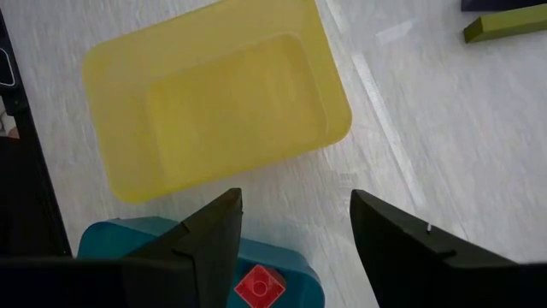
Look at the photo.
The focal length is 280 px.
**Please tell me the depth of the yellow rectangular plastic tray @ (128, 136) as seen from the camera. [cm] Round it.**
That's 28 centimeters.

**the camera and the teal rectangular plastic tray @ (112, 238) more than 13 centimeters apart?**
yes

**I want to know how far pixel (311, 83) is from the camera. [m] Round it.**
Roughly 0.26 meters.

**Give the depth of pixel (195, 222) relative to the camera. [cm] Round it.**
Somewhere near 7 centimeters.

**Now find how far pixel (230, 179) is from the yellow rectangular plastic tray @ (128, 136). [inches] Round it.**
About 4 inches.

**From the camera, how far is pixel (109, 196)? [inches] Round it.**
Close to 11 inches.

